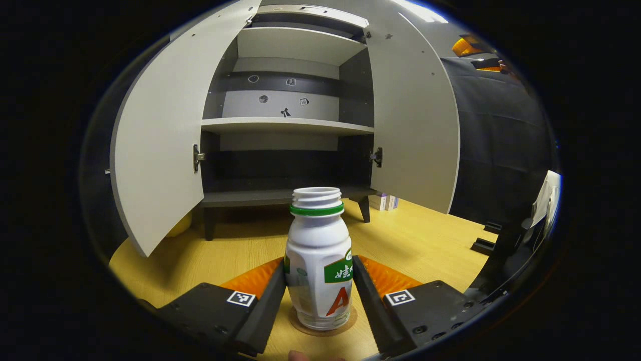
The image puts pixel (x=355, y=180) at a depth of 20.3 inches.
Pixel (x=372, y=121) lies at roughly 17.0 inches from the camera.
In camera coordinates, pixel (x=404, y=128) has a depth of 12.0 inches.
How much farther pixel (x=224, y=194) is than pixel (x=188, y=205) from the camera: 5.3 inches.
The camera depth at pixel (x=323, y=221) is 3.9 inches.
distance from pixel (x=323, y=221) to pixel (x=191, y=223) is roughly 18.3 inches
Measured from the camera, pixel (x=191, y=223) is 13.6 inches away.
